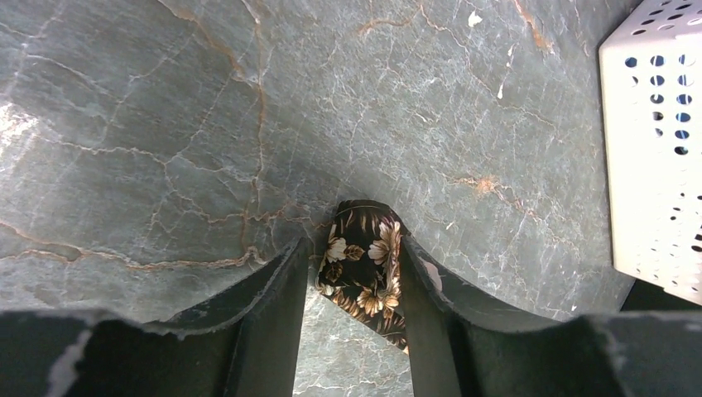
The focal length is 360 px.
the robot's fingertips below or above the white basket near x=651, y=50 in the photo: below
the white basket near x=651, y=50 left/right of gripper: right
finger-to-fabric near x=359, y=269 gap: 1.1 cm
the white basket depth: 24.5 cm
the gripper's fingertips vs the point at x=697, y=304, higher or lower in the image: higher
